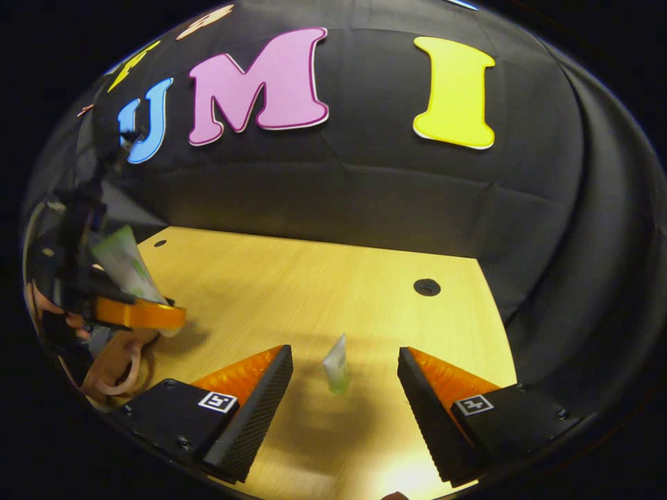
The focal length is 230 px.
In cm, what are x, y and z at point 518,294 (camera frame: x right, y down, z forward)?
(57.3, 15.4, 49.6)

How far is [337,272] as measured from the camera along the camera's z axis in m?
0.47

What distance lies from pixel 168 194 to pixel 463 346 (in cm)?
88.7

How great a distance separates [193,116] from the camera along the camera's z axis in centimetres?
36.3

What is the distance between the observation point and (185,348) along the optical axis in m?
0.28

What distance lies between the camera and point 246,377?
9.5 centimetres

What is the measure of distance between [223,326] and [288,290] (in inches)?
5.92

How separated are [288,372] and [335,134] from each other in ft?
1.39

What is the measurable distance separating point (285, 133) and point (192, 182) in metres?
0.34

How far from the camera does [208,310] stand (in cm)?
36.7

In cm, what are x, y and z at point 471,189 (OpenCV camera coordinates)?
(28.1, -14.3, 37.6)

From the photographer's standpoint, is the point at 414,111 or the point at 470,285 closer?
the point at 414,111

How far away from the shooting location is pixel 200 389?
6.7cm

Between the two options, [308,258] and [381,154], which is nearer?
[381,154]

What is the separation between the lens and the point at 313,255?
0.53m

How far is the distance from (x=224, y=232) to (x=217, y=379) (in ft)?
2.22

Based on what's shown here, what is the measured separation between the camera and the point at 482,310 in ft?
1.07

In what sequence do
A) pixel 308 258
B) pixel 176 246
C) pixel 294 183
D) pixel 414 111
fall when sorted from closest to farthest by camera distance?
1. pixel 414 111
2. pixel 294 183
3. pixel 308 258
4. pixel 176 246

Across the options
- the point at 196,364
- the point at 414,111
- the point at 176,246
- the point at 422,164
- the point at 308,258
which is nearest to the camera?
the point at 196,364

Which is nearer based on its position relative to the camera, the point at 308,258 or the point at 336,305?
the point at 336,305

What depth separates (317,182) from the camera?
456mm

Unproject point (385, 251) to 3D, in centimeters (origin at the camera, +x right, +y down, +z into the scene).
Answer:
(12.8, 0.5, 53.2)

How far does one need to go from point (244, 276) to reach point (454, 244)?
50.0 cm
